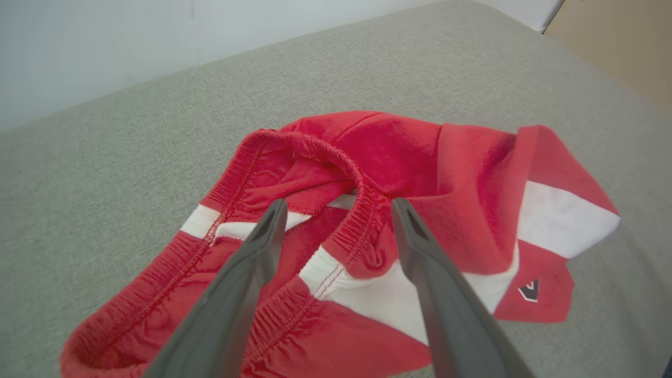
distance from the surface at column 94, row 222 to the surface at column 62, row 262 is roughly 2.9 cm
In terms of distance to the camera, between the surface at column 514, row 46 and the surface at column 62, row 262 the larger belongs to the surface at column 514, row 46.
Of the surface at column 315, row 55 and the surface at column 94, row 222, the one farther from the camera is the surface at column 315, row 55.
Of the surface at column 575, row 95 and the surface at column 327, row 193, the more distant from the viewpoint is the surface at column 575, row 95.
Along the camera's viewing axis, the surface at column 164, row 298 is 13.4 cm out.
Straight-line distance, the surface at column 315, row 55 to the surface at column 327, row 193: 20.9 cm.
